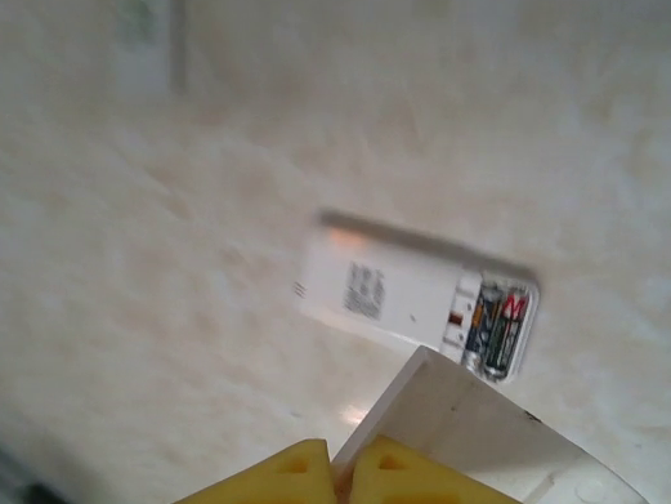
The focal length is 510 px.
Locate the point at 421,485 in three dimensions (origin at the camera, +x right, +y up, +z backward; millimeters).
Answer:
(12, -34, -71)

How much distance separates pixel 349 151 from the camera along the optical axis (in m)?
0.293

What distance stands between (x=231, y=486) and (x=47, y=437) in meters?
0.494

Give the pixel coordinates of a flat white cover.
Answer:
(487,437)

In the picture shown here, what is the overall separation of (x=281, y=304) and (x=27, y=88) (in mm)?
328

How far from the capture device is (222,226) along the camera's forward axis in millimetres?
345

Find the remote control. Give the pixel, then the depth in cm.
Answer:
(384, 293), 26.6 cm

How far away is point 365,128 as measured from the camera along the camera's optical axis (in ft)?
0.944

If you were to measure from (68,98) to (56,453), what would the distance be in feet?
1.052

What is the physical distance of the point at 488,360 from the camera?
0.244m

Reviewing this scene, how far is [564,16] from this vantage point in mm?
234

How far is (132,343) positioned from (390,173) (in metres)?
0.254

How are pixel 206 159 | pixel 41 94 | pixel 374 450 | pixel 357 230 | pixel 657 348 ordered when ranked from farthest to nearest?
pixel 41 94, pixel 206 159, pixel 357 230, pixel 657 348, pixel 374 450

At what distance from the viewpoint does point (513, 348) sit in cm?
24.0

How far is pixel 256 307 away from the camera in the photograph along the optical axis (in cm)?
33.2

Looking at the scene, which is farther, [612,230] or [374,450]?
[612,230]

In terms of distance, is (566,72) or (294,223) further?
(294,223)

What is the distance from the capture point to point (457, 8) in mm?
259

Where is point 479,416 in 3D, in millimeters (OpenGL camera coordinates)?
(30, -35, -105)
